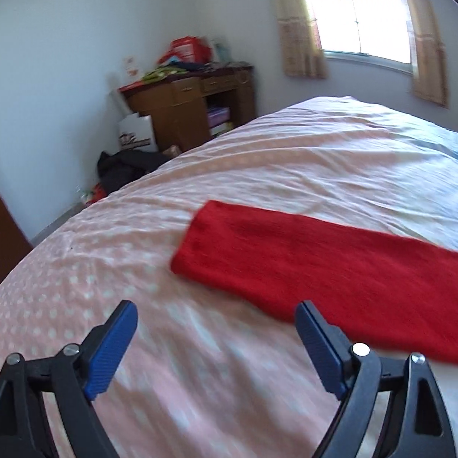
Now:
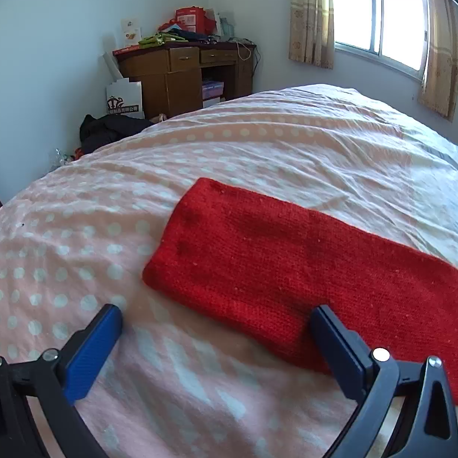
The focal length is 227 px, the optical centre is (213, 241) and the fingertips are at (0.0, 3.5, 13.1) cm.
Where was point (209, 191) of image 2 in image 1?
[214, 209]
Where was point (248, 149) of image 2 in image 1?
[245, 174]
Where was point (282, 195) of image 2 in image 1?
[270, 206]
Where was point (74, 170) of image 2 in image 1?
[107, 205]
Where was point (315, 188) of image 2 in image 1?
[299, 198]
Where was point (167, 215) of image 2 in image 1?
[185, 229]
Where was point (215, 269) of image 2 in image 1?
[219, 258]
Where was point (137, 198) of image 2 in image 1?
[163, 221]
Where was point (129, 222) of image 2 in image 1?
[158, 236]
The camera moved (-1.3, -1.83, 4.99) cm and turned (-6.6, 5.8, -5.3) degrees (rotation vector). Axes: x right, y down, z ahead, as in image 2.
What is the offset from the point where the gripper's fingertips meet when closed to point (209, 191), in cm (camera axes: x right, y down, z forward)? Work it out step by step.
Match in image 1: (214, 209)
Lens distortion: small
Corrected for the turn = (214, 209) rotated by (6.6, -5.8, 5.3) degrees = (195, 181)
Parallax in x = 195 - 209 = -14 px
Pixels from centre = 195 - 213 = -18 px
Depth = (focal length · move right - pixels from centre · move ahead) / parallax = (227 · (-1.3) - (-18) · 4.99) / (-14) = (-295.1 - (-89.82)) / (-14) = -205.28 / (-14) = 14.7 cm
Right of the camera = (x - centre x) · depth / focal length = (209 - 213) · 14.7 / 227 = -0.3 cm
Down from the camera = (y - centre y) · depth / focal length = (191 - 241) · 14.7 / 227 = -3.2 cm
From the fingertips = (right, down, depth) - fingertips = (-0.3, -3.2, 14.7) - (0.0, 3.5, 13.1) = (-0.3, -6.7, 1.6) cm
Would the fingertips close on that exact spot? no
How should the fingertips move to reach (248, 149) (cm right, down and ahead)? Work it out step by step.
Match in image 1: (245, 174)
Lens distortion: small
Corrected for the turn = (245, 174) rotated by (6.6, -5.8, 5.3) degrees = (230, 148)
Parallax in x = 230 - 248 = -18 px
Pixels from centre = 230 - 213 = 17 px
Depth = (focal length · move right - pixels from centre · move ahead) / parallax = (227 · (-1.3) - 17 · 4.99) / (-18) = (-295.1 - 84.83) / (-18) = -379.93 / (-18) = 21.1 cm
Right of the camera ≈ 3.5 cm
Down from the camera ≈ -9.2 cm
From the fingertips = (right, down, depth) - fingertips = (3.5, -9.2, 21.1) - (0.0, 3.5, 13.1) = (3.5, -12.7, 8.0) cm
Would the fingertips close on that exact spot? no
